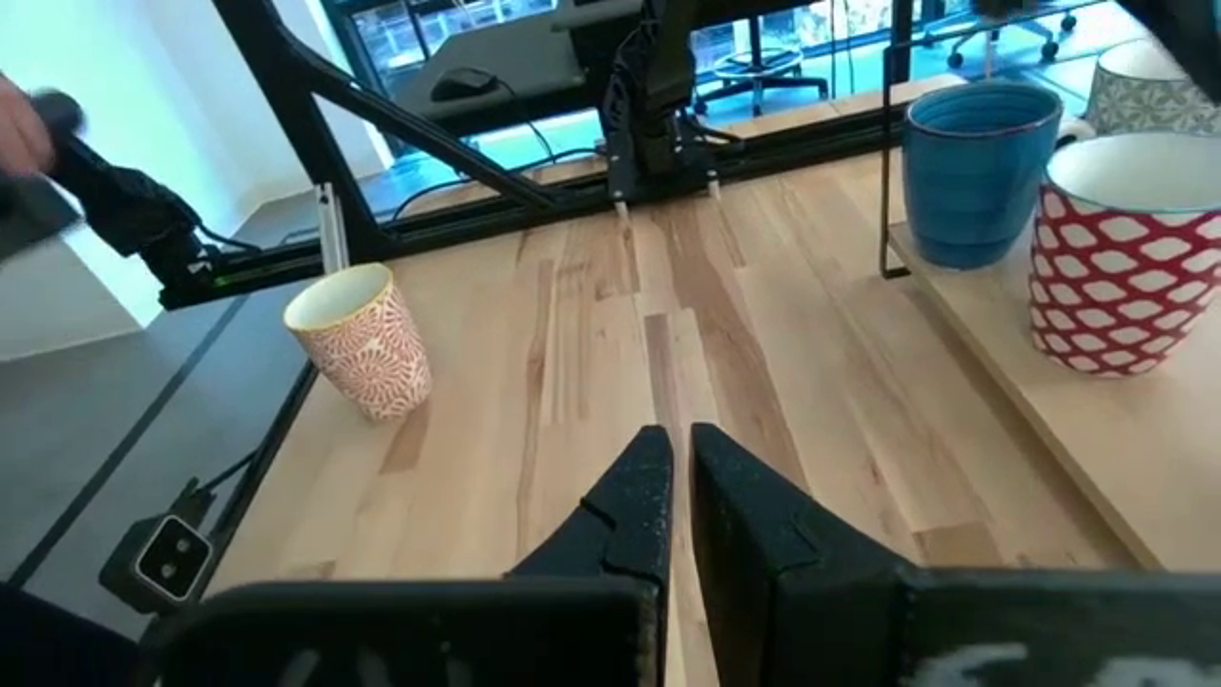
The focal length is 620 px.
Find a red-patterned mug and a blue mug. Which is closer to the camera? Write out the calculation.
Red-patterned mug: pixel (1126, 247), depth ≈ 27.6 cm
Blue mug: pixel (960, 199), depth ≈ 38.6 cm
Comparison: 27.6 < 38.6
Closer to the camera: red-patterned mug
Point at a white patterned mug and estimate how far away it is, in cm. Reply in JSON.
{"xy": [1147, 98], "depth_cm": 36.1}
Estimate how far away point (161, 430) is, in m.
2.126
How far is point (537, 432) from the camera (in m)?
0.463
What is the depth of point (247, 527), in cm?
44.9
